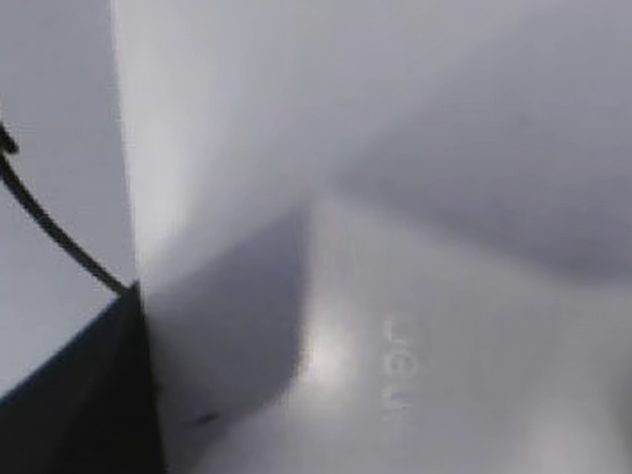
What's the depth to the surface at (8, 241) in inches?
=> 5.8 in
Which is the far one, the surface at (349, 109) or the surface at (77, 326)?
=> the surface at (77, 326)
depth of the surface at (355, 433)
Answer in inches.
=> 4.5 in
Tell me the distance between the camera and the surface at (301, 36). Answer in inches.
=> 3.7 in
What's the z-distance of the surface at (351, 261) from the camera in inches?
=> 4.1 in
